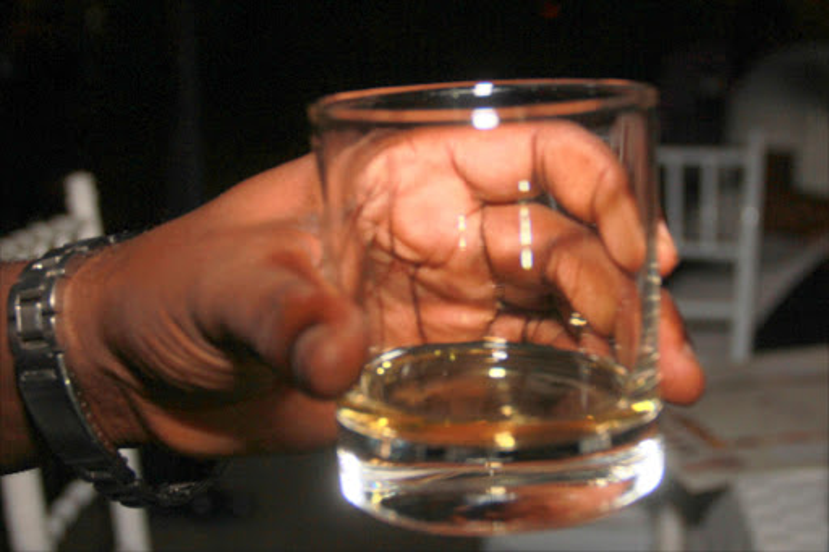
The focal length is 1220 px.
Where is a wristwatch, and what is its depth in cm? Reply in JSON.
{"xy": [67, 397], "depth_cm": 33.1}
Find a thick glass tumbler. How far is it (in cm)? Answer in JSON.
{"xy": [497, 300], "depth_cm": 27.6}
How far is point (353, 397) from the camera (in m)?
0.270
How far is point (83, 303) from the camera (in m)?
0.331
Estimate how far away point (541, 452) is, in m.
0.252
